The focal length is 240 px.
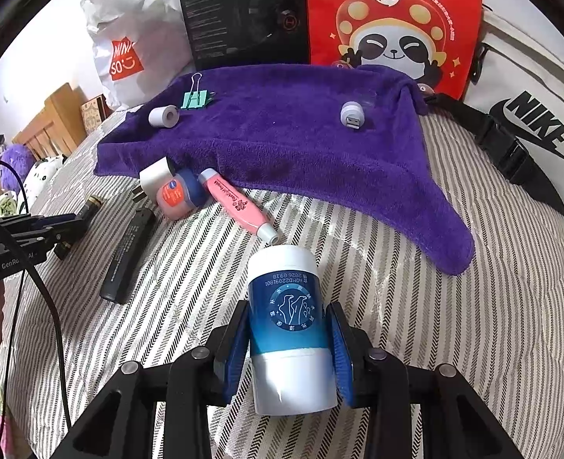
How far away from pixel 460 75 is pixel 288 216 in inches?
12.53

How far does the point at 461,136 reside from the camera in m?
0.220

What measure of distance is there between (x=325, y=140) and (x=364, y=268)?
0.409 feet

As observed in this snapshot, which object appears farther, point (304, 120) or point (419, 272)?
point (304, 120)

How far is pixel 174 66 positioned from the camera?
0.333 meters

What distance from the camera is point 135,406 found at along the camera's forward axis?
4.7 cm

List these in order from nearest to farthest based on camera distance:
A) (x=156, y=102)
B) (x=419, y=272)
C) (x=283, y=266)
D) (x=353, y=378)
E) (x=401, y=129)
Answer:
1. (x=353, y=378)
2. (x=283, y=266)
3. (x=419, y=272)
4. (x=401, y=129)
5. (x=156, y=102)

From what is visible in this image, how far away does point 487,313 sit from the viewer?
0.344 feet

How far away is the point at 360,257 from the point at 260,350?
8.4 centimetres

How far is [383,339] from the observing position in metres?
0.110

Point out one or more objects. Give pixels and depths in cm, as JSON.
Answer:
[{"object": "blue-and-white bottle", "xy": [286, 325], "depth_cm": 8.9}]

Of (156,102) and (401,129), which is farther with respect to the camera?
(156,102)

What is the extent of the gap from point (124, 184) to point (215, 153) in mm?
131

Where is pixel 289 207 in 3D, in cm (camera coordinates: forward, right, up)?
(16.9, 0.5, 1.5)

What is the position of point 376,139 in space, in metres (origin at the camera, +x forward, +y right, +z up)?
(0.202, 0.088, 0.086)

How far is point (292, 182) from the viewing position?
0.166 metres

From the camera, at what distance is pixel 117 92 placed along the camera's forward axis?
1.092ft

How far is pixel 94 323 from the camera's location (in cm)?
12.7
